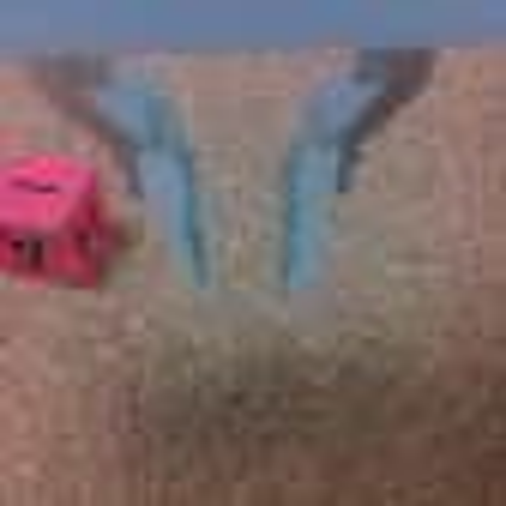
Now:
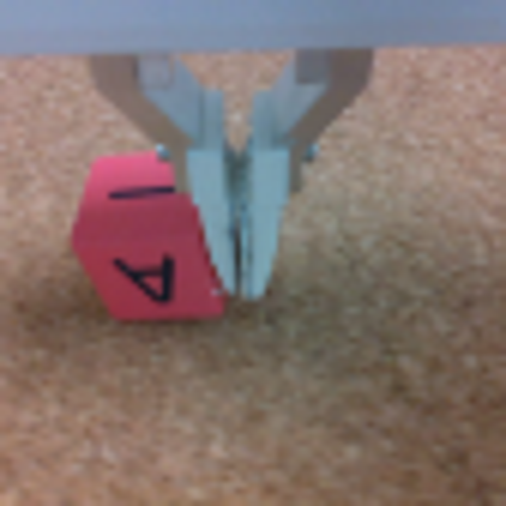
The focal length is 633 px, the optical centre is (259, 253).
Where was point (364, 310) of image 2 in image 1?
[124, 276]
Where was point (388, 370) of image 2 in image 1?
[118, 321]
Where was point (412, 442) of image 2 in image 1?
[108, 373]
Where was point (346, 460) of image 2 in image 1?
[54, 377]
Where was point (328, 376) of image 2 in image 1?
[72, 319]
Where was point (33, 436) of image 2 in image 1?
out of view
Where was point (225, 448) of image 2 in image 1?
out of view
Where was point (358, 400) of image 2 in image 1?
[85, 339]
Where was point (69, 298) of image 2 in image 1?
out of view
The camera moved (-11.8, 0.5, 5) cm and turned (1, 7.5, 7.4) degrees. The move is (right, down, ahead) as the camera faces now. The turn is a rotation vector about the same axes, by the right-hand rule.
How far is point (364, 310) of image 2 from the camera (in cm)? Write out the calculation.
Same point in image 1: (124, 276)
Lens distortion: small
Without the rotation = (124, 276) rotated by (-1, -7.5, -7.4) degrees = (39, 311)
Disparity in x = 39 - 364 = -325 px
Pixels from centre = 39 - 259 = -220 px
Depth = (focal length × move right - pixels from centre × move ahead) / disparity = (633 × (-11.8) - (-220) × 5) / (-325) = (-7469.4 - (-1100)) / (-325) = -6369.4 / (-325) = 19.6 cm
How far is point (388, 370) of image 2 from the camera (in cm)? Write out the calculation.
Same point in image 1: (118, 321)
Lens distortion: small
Without the rotation = (118, 321) rotated by (-1, -7.5, -7.4) degrees = (39, 359)
Disparity in x = 39 - 388 = -349 px
Pixels from centre = 39 - 259 = -220 px
Depth = (focal length × move right - pixels from centre × move ahead) / disparity = (633 × (-11.8) - (-220) × 5) / (-349) = (-7469.4 - (-1100)) / (-349) = -6369.4 / (-349) = 18.3 cm
